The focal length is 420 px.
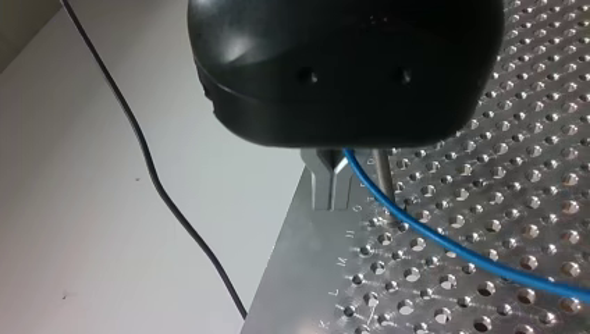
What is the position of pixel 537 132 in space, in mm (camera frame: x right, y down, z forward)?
(159, -32, 283)

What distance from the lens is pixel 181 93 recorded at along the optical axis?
160.4 cm

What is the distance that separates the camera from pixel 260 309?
0.263 meters

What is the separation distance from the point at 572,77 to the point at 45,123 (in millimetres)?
1852

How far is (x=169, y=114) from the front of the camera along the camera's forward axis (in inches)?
60.99

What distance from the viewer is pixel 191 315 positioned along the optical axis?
997 millimetres

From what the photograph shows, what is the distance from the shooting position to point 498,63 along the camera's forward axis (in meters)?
0.329

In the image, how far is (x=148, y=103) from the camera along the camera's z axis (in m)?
1.625

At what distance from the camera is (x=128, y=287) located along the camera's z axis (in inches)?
43.25

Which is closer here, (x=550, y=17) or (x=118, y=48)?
(x=550, y=17)

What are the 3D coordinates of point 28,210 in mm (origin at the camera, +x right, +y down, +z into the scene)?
(-904, 102, 1413)

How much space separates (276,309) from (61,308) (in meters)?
1.091

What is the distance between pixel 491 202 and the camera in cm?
26.6

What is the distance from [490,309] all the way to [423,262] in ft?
0.141

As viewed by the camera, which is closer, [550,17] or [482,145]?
[482,145]

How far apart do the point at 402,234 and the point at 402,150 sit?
67mm

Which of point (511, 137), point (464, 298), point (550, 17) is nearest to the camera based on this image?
point (464, 298)

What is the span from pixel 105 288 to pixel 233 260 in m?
0.356

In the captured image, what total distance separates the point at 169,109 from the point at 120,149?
23.4cm

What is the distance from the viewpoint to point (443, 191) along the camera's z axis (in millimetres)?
276

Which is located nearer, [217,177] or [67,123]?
[217,177]

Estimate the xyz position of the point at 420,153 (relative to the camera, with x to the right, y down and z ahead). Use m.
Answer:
(0.086, -0.019, 0.300)

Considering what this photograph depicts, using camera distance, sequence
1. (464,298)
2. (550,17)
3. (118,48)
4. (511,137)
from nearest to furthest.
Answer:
(464,298)
(511,137)
(550,17)
(118,48)
